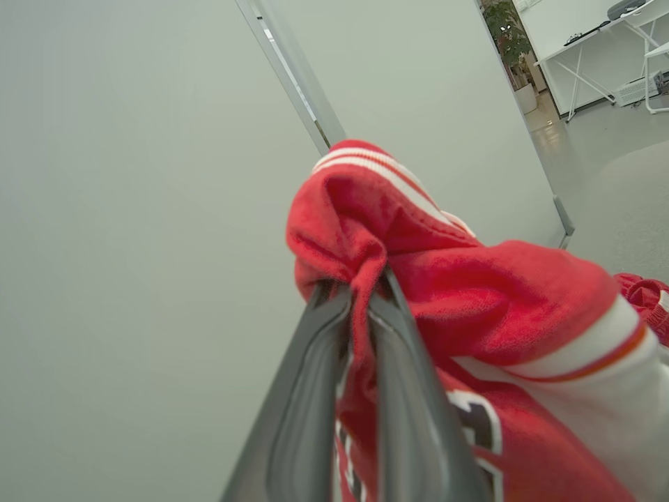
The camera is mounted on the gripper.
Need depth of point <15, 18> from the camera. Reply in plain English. 35.9 centimetres or so.
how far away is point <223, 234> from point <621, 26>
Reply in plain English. 388.9 centimetres or so.
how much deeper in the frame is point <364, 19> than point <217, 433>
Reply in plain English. 31.7 centimetres more distance.
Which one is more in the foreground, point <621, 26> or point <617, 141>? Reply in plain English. Point <617, 141> is nearer the lens.
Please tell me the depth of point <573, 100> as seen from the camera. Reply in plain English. Depth: 325.7 centimetres.
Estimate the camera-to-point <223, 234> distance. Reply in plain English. Roughly 50.0 centimetres from the viewpoint.
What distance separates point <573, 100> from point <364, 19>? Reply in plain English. ~356.6 centimetres
